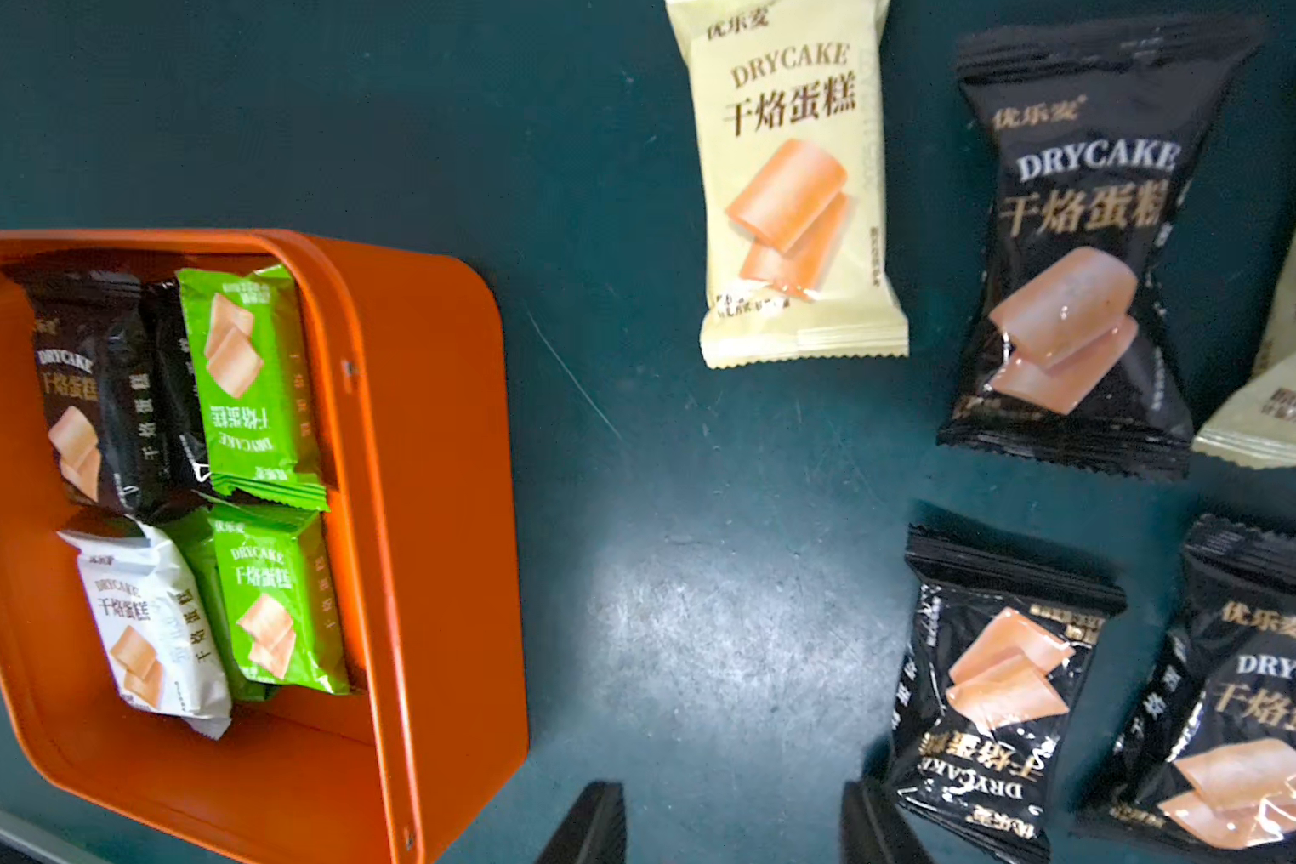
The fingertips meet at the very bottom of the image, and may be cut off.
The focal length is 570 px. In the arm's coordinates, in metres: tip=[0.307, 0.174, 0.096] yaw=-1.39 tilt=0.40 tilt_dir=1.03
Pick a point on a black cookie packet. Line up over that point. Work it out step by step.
Black cookie packet: pixel (1009, 619)
Spot straight below the gripper: (815, 618)
Offset right in the image ≈ 0.051 m
Offset up in the image ≈ 0.012 m
Image right, in the arm's axes = (cos(yaw), sin(yaw)) = (cos(-1.39), sin(-1.39)) = (0.180, -0.984)
Image up, in the arm's axes = (-sin(yaw), cos(yaw)) = (0.984, 0.180)
Move = offset right * image right + offset up * image up = 0.051 * (0.180, -0.984) + 0.012 * (0.984, 0.180) = (0.021, -0.048) m
New position = tip + move = (0.307, 0.174) + (0.021, -0.048) = (0.328, 0.126) m
Length of the move = sqrt(0.021^2 + (-0.048)^2) = 0.052 m
Lined up before moving (within 0.02 m)? 0.052 >= 0.02, so no
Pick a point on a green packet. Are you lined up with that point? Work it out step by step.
Green packet: pixel (244, 328)
Spot straight below the gripper: (815, 618)
Offset right in the image ≈ -0.183 m
Offset up in the image ≈ 0.081 m
Image right, in the arm's axes = (cos(yaw), sin(yaw)) = (cos(-1.39), sin(-1.39)) = (0.180, -0.984)
Image up, in the arm's axes = (-sin(yaw), cos(yaw)) = (0.984, 0.180)
Move = offset right * image right + offset up * image up = -0.183 * (0.180, -0.984) + 0.081 * (0.984, 0.180) = (0.047, 0.195) m
New position = tip + move = (0.307, 0.174) + (0.047, 0.195) = (0.354, 0.369) m
Length of the move = sqrt(0.047^2 + 0.195^2) = 0.201 m
Lined up (within 0.02 m)? 0.201 >= 0.02, so no
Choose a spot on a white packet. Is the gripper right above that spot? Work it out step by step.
White packet: pixel (136, 576)
Spot straight below the gripper: (815, 618)
Offset right in the image ≈ -0.247 m
Offset up in the image ≈ -0.003 m
Image right, in the arm's axes = (cos(yaw), sin(yaw)) = (cos(-1.39), sin(-1.39)) = (0.180, -0.984)
Image up, in the arm's axes = (-sin(yaw), cos(yaw)) = (0.984, 0.180)
Move = offset right * image right + offset up * image up = -0.247 * (0.180, -0.984) + (-0.003) * (0.984, 0.180) = (-0.047, 0.243) m
New position = tip + move = (0.307, 0.174) + (-0.047, 0.243) = (0.260, 0.417) m
Length of the move = sqrt((-0.047)^2 + 0.243^2) = 0.248 m
Lined up (within 0.02 m)? 0.248 >= 0.02, so no
